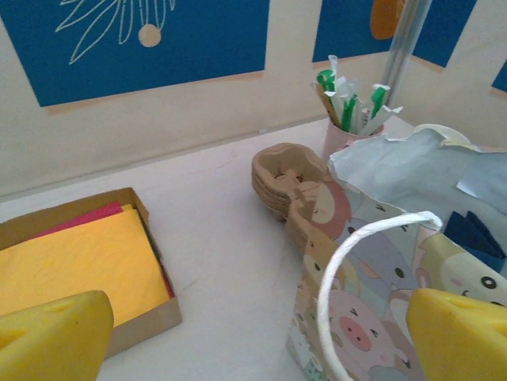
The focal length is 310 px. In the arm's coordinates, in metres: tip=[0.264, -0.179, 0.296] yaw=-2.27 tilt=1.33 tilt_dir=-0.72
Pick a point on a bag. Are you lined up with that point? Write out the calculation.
Bag: at (372, 270)
Where the gripper would land if lowered vertically: below the picture
Gap right in the picture ≈ 0.073 m
Gap up in the picture ≈ 0.064 m
Picture right, in the arm's axes = (cos(yaw), sin(yaw)) = (cos(-2.27), sin(-2.27)) = (-0.644, -0.765)
Picture up, in the arm's axes = (-sin(yaw), cos(yaw)) = (0.765, -0.644)
Move = gap right × picture right + gap up × picture up = 0.073 × (-0.644, -0.765) + 0.064 × (0.765, -0.644) = (0.002, -0.097) m
New position = tip + move = (0.264, -0.179) + (0.002, -0.097) = (0.266, -0.276) m
Length of the move = √(0.002² + (-0.097)²) = 0.097 m
Lined up (within 0.02 m)? 0.097 ≥ 0.02, so no
